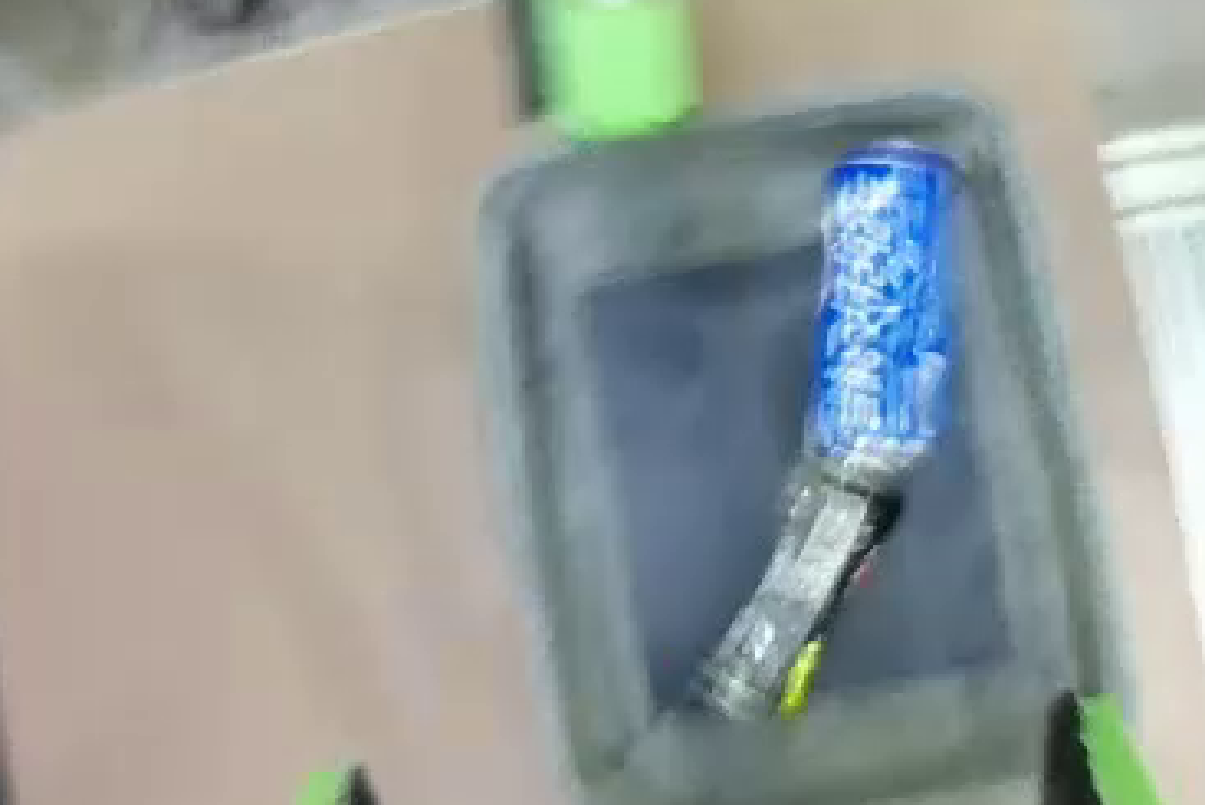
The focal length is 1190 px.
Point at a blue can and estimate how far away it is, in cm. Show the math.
Pixel: (881, 372)
Edge pixels: (873, 477), (898, 143)
Size in the image = sqrt((898 - 873)^2 + (477 - 143)^2) = 335 px
Physical size ≈ 14.2 cm
Depth = focal length * physical size / size in the image = 1190 * 14.2 / 335 = 50.4 cm
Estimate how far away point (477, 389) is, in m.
0.543
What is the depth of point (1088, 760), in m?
0.122
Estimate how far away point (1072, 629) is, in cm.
49.2
